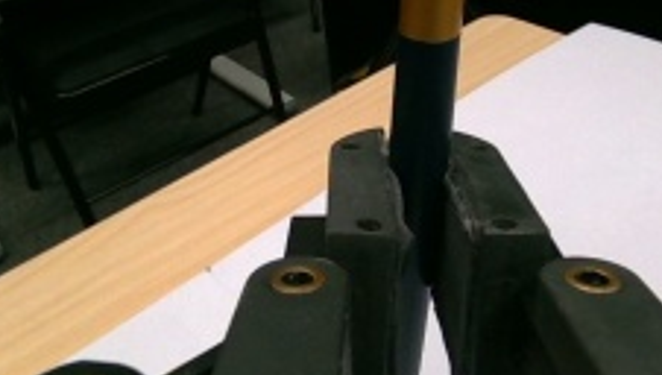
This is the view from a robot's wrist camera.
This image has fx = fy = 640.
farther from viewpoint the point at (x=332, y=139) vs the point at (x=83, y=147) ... point at (x=83, y=147)
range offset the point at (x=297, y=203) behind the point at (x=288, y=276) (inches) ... 13.1
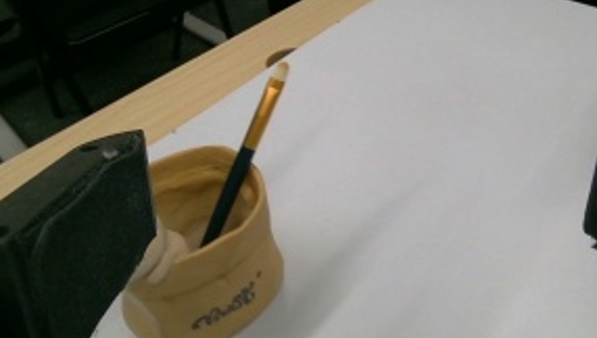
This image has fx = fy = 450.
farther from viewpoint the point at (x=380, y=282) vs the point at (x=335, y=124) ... point at (x=335, y=124)
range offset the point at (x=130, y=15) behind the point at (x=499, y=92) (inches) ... 26.0
